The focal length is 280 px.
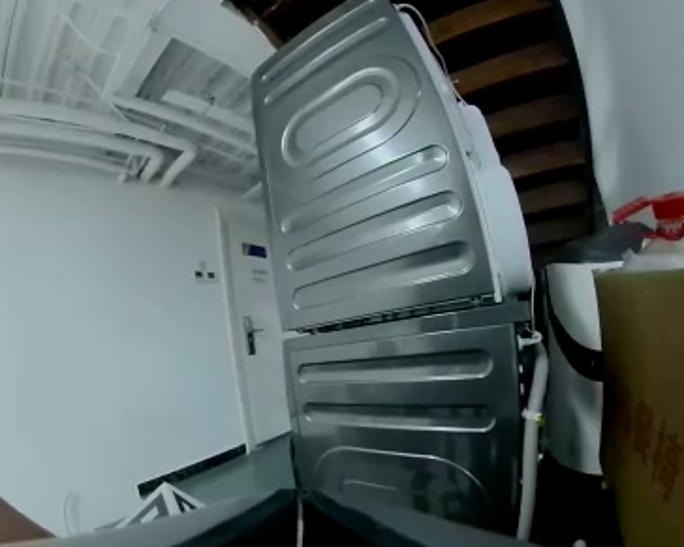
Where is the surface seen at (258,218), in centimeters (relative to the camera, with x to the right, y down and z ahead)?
(-78.2, -54.1, 270.0)

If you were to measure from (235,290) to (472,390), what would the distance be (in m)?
2.130

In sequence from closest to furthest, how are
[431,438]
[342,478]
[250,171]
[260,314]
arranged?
[431,438]
[342,478]
[260,314]
[250,171]

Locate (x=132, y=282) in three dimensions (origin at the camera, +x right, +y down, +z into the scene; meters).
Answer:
(-1.373, -0.003, 1.605)

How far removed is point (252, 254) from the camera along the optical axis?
2.520 meters

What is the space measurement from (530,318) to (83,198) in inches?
91.59

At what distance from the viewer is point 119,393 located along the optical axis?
1.308 meters

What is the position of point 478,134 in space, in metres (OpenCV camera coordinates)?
(0.299, -0.314, 0.612)

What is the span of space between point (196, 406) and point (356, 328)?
1729 millimetres

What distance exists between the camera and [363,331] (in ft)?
1.819

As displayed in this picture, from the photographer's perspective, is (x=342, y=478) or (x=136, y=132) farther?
(x=136, y=132)

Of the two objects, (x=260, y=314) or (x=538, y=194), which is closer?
(x=538, y=194)

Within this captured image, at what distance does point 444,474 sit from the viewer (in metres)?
0.425

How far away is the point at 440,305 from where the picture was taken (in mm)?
496

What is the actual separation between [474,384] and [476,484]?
0.599 feet

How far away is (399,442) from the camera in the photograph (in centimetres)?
48.0

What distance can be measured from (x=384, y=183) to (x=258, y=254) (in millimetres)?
2168

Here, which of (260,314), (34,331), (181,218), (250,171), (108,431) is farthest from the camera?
(250,171)

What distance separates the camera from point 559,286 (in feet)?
3.238

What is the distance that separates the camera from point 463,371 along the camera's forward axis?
448 millimetres

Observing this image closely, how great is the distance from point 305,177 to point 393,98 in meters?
0.251

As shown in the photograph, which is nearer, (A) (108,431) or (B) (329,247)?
(B) (329,247)

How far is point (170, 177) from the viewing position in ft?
6.322
